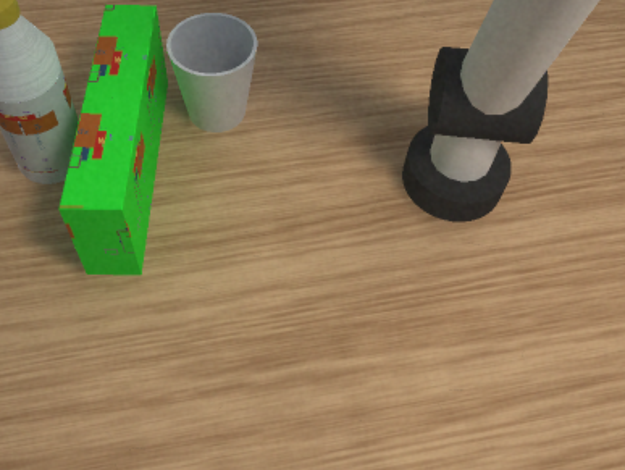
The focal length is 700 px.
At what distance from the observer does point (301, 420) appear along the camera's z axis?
0.472 m

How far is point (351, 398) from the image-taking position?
482mm

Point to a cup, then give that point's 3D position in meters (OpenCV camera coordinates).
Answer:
[213, 54], at (-0.084, -0.154, 0.583)

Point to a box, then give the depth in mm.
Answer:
[117, 144], 466 mm

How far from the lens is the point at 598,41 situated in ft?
2.226

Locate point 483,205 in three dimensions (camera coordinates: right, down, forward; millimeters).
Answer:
(131, -23, 542)

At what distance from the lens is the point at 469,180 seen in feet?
1.762

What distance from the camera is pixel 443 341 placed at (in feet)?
1.666

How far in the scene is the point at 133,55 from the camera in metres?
0.510

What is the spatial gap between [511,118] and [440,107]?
0.047m

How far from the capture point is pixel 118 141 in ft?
1.535

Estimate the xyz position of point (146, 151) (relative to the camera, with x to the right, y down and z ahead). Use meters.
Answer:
(-0.125, -0.063, 0.518)

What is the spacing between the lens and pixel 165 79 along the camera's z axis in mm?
601

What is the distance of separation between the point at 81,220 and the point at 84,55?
0.805 feet
